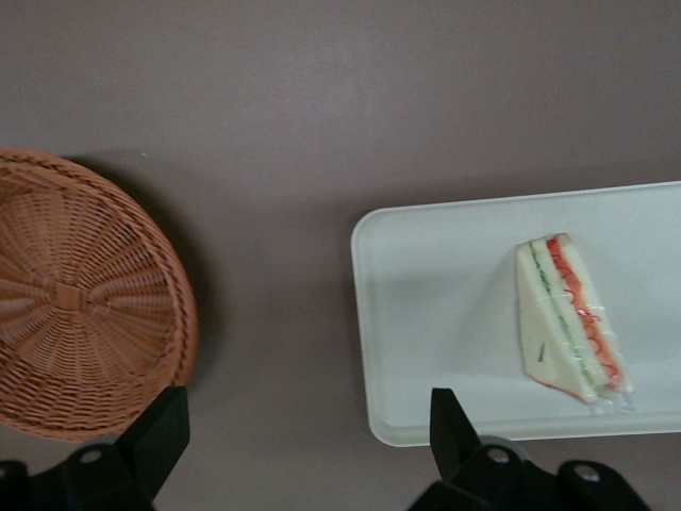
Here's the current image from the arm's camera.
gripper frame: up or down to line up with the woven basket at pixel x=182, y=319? Down
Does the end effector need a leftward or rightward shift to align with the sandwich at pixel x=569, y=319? Right
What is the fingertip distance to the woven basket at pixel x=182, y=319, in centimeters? 24.7 cm
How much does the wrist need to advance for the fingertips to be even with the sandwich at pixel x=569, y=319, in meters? 0.179 m
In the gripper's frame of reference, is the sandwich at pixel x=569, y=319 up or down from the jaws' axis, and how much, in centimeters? Down: 2.7 cm
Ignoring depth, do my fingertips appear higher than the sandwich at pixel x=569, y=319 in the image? No
